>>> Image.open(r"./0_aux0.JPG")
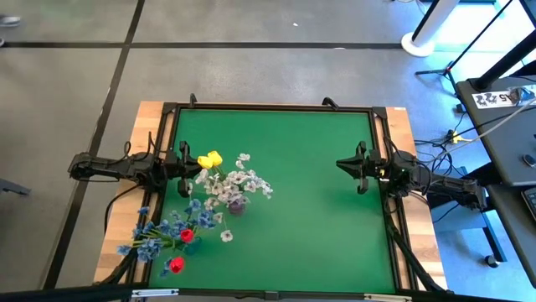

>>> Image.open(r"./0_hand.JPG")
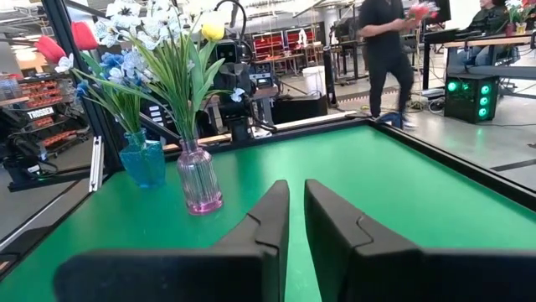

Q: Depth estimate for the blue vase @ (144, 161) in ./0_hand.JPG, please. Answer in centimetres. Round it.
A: 57
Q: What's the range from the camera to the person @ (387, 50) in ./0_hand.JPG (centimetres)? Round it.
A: 247
